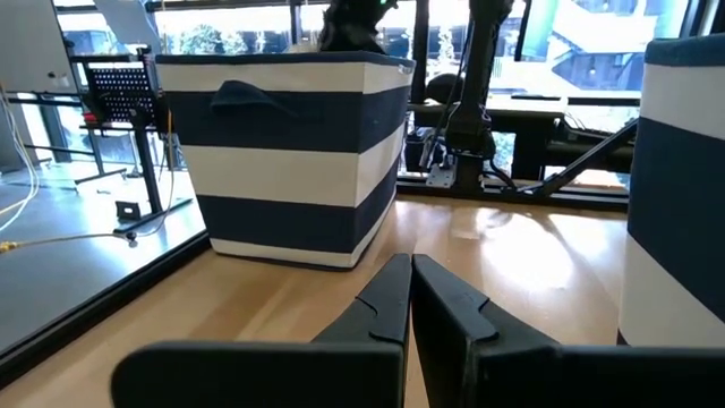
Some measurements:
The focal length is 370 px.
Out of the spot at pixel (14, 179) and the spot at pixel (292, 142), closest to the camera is the spot at pixel (292, 142).
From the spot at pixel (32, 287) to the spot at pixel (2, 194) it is 2.1 m.
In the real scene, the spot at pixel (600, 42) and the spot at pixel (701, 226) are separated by 3.4 m, point to point.
